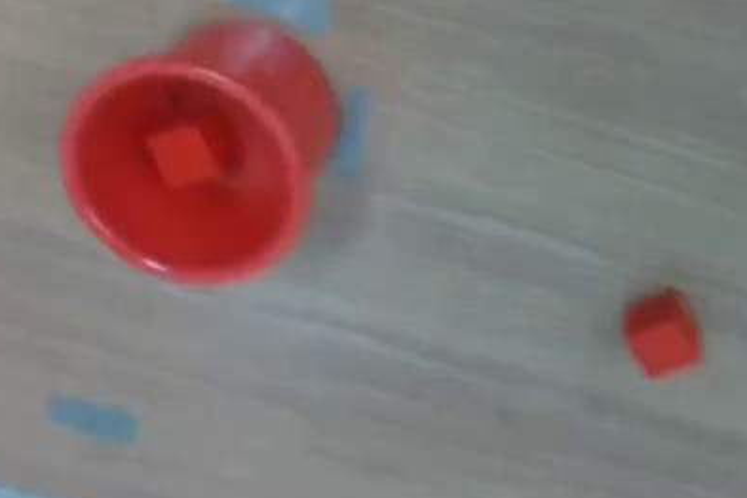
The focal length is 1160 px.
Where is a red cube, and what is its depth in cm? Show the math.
Pixel: (660, 320)
Edge pixels: (649, 296), (675, 371)
Size in the image = √((675 - 649)² + (371 - 296)²) = 79 px
Physical size ≈ 3.5 cm
Distance from the camera = focal length × physical size / size in the image = 1160 × 3.5 / 79 = 51.4 cm
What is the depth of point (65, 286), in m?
0.56
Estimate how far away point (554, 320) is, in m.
0.53
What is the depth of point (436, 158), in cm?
50.2
